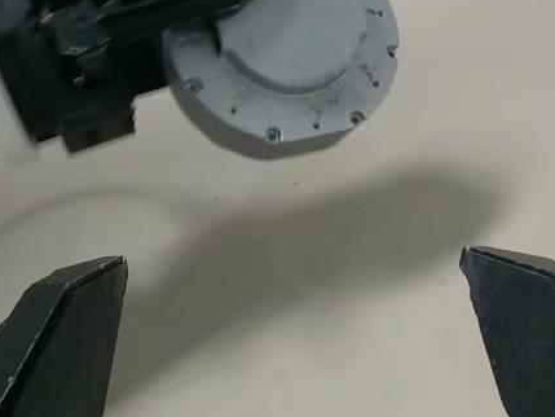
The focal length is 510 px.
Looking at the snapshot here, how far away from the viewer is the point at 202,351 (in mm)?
205

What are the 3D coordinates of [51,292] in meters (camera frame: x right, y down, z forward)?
(-0.035, 0.013, 0.075)

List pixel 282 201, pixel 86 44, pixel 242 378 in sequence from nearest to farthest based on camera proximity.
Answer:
pixel 86 44 < pixel 242 378 < pixel 282 201

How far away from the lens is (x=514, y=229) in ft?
0.79

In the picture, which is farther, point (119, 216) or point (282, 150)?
point (119, 216)

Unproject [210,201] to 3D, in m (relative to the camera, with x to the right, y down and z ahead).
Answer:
(-0.037, -0.004, 0.274)

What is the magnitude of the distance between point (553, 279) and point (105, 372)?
0.243 ft

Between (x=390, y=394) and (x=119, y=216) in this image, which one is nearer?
(x=390, y=394)

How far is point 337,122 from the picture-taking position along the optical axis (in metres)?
0.17

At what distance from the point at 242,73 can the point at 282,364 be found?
11.1cm

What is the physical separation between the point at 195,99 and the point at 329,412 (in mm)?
118

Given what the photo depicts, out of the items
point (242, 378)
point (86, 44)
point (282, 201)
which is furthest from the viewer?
point (282, 201)

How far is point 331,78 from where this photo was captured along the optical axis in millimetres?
166

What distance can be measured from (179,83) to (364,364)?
0.12 meters

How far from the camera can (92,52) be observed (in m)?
0.14

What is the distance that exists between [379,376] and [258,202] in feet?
0.37

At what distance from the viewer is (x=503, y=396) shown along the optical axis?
9.0 centimetres

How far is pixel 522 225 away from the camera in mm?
241

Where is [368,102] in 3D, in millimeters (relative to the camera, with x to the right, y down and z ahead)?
(30, -35, 172)

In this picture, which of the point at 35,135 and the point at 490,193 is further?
the point at 490,193

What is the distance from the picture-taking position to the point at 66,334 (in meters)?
0.07

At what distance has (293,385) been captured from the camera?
19.1cm

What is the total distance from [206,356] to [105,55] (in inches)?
4.78
